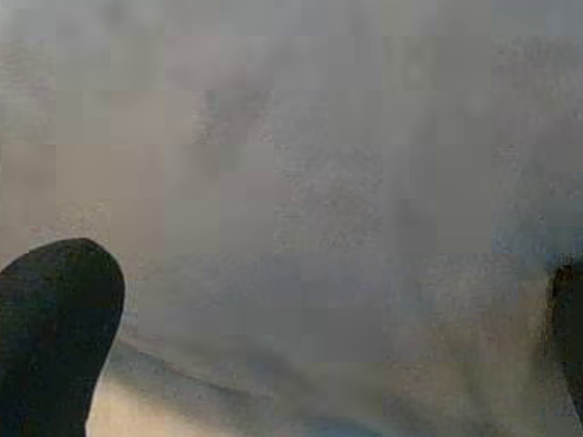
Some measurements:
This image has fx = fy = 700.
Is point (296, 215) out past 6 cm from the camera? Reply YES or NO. YES
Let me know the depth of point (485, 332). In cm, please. about 10.8 cm
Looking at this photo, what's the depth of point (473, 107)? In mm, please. about 106 mm
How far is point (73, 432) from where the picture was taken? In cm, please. about 8.2 cm
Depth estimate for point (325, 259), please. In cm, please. about 12.6 cm
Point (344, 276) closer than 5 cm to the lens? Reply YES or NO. NO
